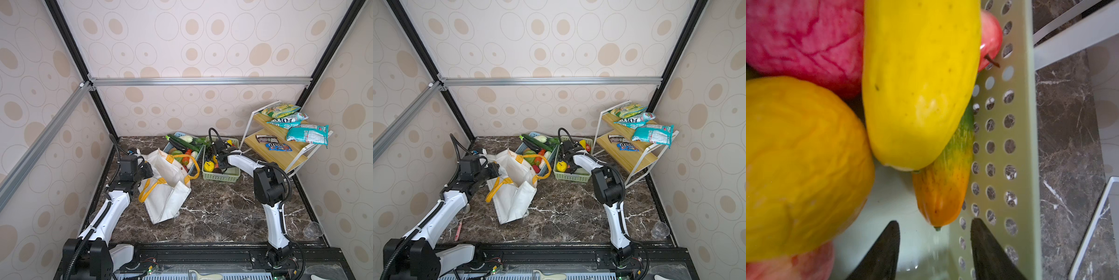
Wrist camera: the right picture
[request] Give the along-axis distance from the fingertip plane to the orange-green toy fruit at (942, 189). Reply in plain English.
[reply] Along the gripper's pointing direction, the orange-green toy fruit at (942, 189) lies ahead of the fingertips by 16 millimeters.
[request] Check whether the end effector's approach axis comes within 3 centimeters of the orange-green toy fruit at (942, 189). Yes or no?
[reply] Yes.
